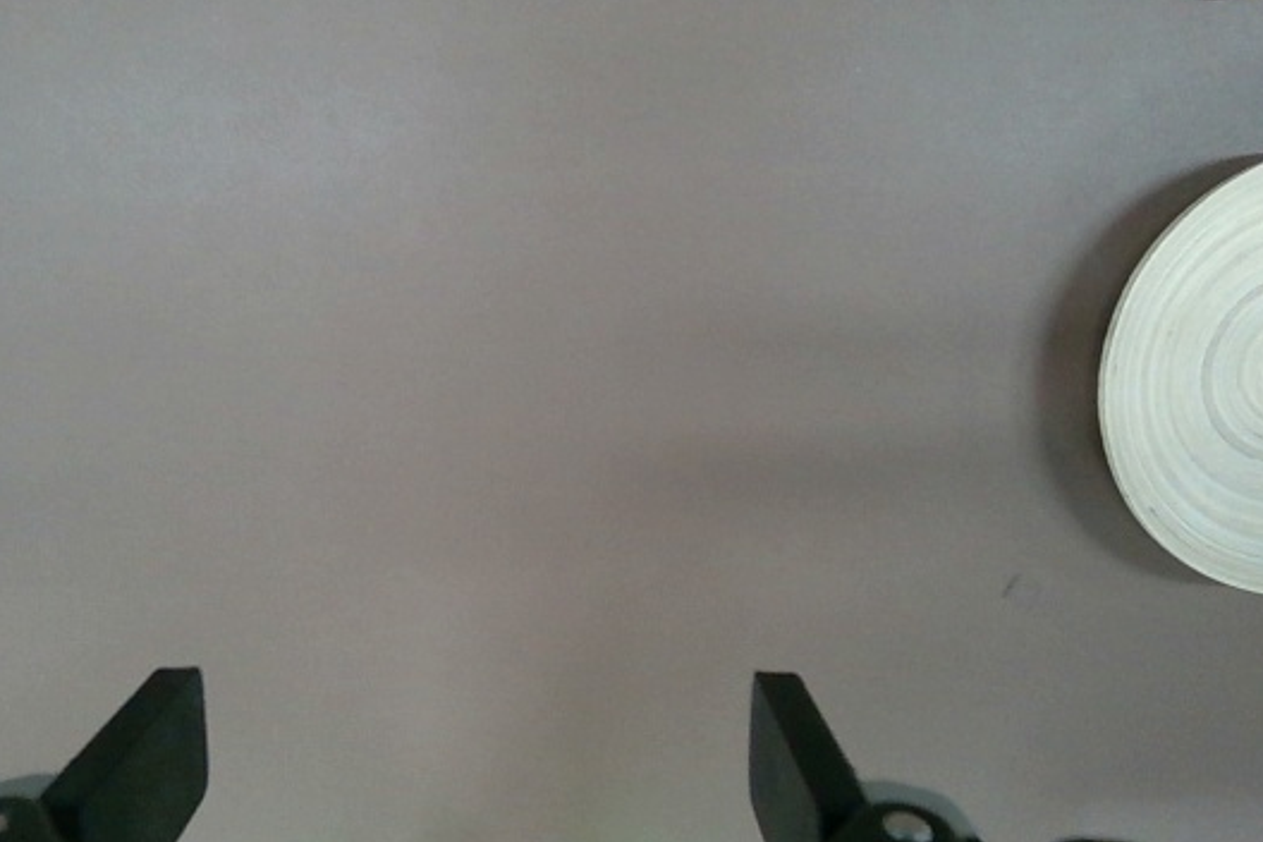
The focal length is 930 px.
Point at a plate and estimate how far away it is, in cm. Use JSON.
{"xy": [1209, 379], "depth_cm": 61.9}
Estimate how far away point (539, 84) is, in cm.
60.4
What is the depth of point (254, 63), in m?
0.605
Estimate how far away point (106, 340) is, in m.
0.639
